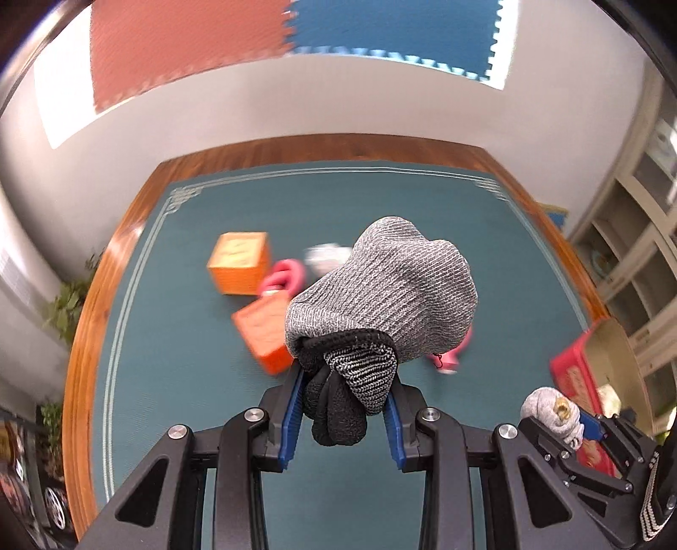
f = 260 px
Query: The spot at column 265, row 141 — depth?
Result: The spot at column 265, row 141 sits about 56.3 centimeters away.
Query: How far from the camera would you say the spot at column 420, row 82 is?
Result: Looks like 47.7 centimeters.
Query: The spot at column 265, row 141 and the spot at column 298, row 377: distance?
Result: roughly 65.8 centimeters
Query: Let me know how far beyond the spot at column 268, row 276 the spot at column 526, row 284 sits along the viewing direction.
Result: 4.7 centimeters more distance.
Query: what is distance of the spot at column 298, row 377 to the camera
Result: I'd estimate 9.5 centimeters.
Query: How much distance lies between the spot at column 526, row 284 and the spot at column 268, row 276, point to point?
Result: Roughly 39.5 centimeters.
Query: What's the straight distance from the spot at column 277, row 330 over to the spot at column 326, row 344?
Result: My estimate is 15.8 centimeters.
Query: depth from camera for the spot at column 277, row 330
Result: Maybe 23.7 centimeters.
